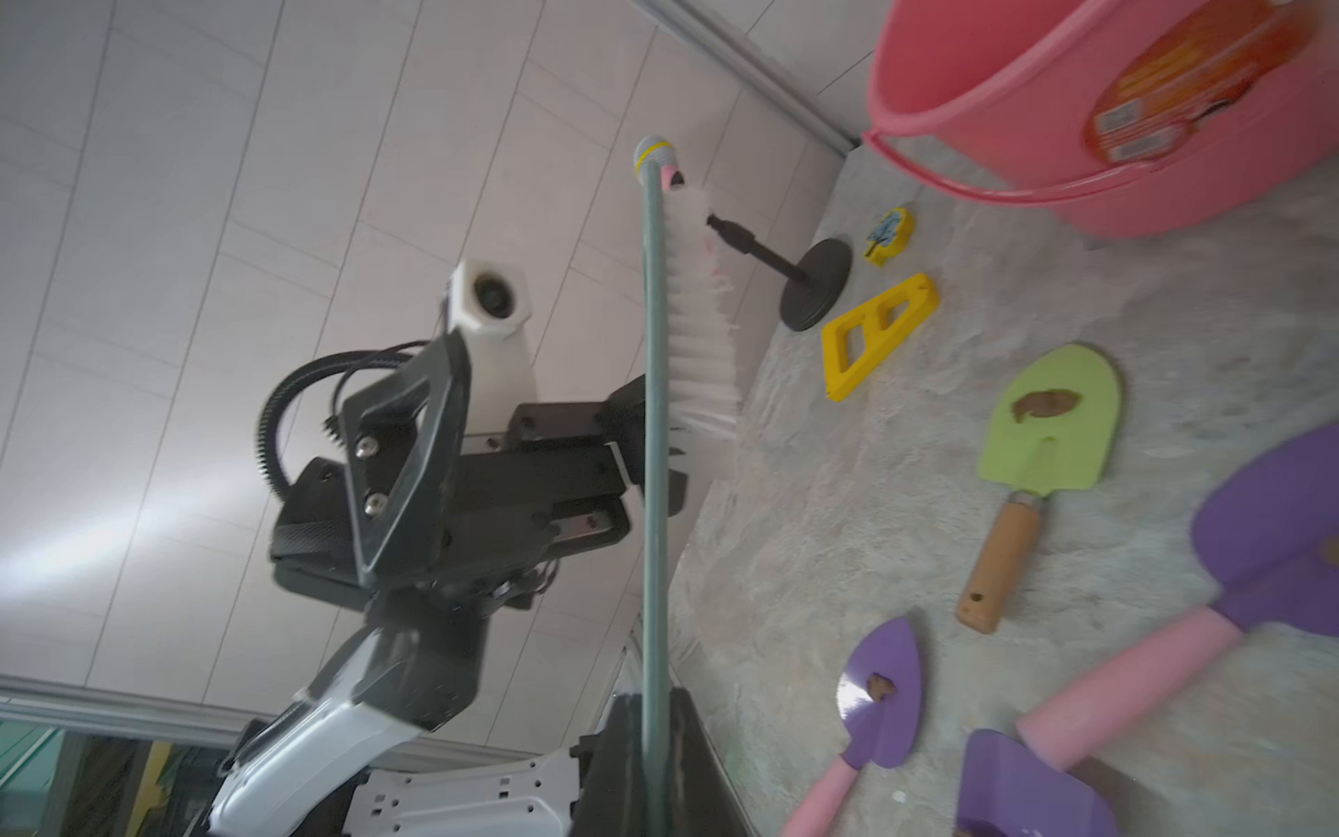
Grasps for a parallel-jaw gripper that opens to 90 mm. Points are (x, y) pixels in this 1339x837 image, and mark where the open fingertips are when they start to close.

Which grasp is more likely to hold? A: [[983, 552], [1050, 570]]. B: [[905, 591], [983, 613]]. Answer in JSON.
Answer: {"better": "A", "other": "finger_hits_object"}

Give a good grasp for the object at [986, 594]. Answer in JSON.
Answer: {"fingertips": [[971, 544], [1062, 598]]}

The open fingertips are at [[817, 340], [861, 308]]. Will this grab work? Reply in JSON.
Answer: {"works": false, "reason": "slips"}

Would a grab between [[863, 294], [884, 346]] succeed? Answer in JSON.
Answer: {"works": false, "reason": "finger_hits_object"}

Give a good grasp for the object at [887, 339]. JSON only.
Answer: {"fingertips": [[817, 365], [862, 336]]}

